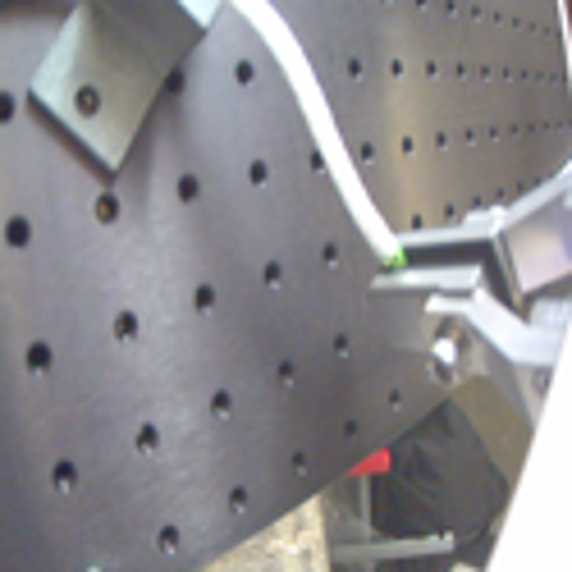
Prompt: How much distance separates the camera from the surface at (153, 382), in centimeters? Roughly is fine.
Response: Maybe 13 cm.

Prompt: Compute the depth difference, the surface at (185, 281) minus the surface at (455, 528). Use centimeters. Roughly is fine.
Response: Looks like -86 cm.

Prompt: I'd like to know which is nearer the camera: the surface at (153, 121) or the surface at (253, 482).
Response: Looks like the surface at (153, 121).

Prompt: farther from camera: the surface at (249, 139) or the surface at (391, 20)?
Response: Probably the surface at (391, 20).

